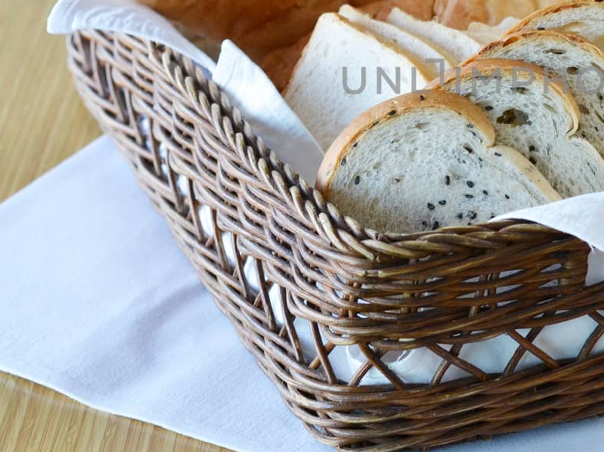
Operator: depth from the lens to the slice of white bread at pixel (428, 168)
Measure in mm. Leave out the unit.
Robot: 776
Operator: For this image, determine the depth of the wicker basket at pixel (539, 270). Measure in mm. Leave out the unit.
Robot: 758
